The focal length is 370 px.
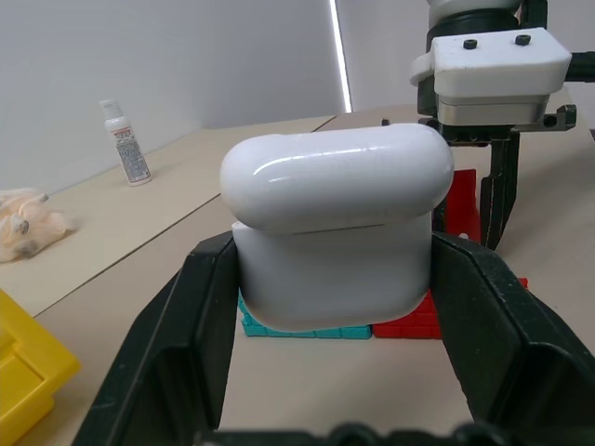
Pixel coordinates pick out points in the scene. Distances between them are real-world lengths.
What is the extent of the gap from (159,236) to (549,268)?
1.096 feet

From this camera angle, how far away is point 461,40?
0.512 ft

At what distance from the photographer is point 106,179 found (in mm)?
659

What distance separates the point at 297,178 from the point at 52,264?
0.392 m

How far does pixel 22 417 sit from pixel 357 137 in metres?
0.201

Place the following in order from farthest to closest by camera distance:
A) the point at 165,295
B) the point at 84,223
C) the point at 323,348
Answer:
1. the point at 84,223
2. the point at 323,348
3. the point at 165,295

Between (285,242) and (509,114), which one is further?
(509,114)

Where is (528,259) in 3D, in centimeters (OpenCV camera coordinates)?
(13.6, 1.9, 21.4)

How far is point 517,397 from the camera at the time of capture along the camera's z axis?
0.206 feet

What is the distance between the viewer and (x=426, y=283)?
0.093 m

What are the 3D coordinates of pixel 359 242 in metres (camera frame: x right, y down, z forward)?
(0.014, 0.003, 0.085)

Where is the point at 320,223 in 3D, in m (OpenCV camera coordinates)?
(0.005, -0.001, 0.079)

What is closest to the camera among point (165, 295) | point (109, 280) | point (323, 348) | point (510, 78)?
point (165, 295)

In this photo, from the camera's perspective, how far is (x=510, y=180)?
0.693 feet

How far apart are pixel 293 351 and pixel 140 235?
268 millimetres

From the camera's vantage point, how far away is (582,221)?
23.7 centimetres

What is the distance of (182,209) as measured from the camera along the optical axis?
17.09 inches

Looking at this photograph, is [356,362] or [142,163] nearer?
[356,362]

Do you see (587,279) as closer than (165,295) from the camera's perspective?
No

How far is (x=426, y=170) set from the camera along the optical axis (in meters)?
0.075

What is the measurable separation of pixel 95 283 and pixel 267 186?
0.975 ft

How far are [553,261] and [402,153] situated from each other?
18.7cm

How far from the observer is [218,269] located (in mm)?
76
